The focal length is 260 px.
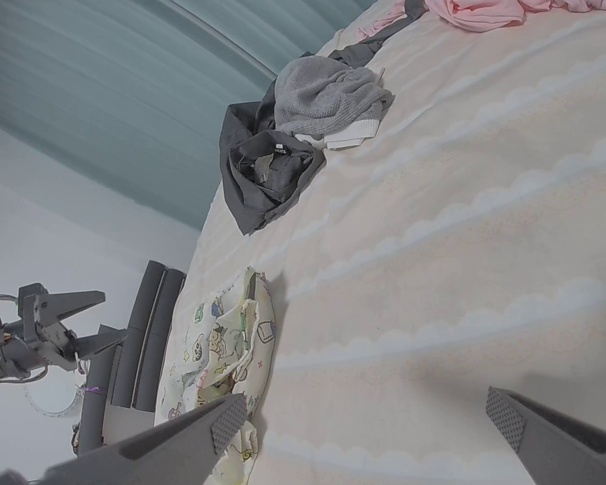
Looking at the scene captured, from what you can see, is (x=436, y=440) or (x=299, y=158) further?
(x=299, y=158)

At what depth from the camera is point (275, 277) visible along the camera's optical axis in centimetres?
33.4

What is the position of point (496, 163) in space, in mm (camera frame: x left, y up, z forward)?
(-131, 59, 144)

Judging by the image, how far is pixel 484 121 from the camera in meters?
0.165

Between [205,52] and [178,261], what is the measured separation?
5.568 ft

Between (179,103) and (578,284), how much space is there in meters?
2.009

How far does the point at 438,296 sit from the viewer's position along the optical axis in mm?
142

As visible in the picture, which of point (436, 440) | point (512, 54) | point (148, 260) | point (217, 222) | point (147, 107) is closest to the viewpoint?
point (436, 440)

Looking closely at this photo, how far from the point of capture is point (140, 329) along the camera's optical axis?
184.4 cm

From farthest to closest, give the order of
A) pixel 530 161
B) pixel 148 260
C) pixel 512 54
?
pixel 148 260 → pixel 512 54 → pixel 530 161

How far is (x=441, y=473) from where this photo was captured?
0.292 feet

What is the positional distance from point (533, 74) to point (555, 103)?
1.90 inches

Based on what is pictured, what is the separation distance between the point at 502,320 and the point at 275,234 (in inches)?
13.03

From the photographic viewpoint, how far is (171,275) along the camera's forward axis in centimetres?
222.0

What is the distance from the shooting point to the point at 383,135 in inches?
10.95

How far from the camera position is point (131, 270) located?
6.737 feet

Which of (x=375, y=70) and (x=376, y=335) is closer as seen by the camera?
(x=376, y=335)

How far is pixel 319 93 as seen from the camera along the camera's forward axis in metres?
0.367

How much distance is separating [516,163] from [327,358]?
0.671 feet

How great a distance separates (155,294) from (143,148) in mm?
1145

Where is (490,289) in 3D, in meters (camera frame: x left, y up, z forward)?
(-0.103, -0.025, 0.116)

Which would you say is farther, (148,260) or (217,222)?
(148,260)

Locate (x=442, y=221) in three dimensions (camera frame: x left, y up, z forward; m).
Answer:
(-0.097, 0.017, 0.164)
